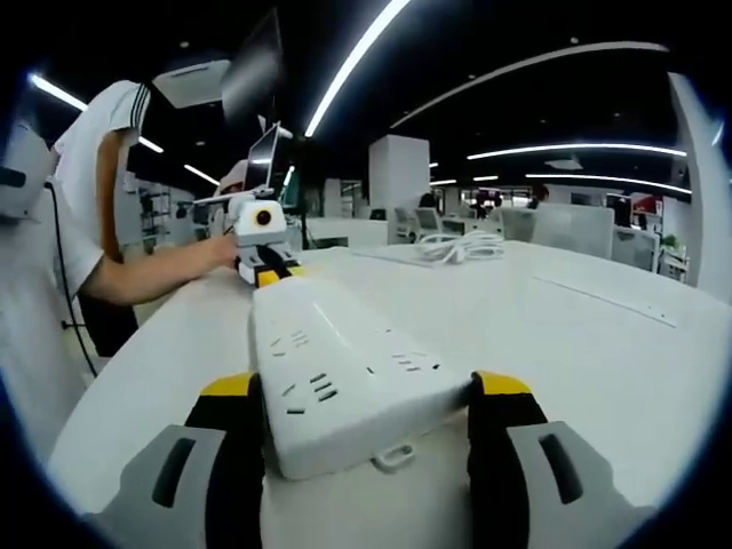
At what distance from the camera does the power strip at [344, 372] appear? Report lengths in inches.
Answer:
~4.0 in.
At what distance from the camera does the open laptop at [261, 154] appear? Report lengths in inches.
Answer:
~30.2 in.
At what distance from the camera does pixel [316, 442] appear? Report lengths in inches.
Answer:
~2.8 in.
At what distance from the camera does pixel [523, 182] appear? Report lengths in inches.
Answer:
~179.9 in.
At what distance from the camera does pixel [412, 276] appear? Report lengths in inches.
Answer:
~15.3 in.
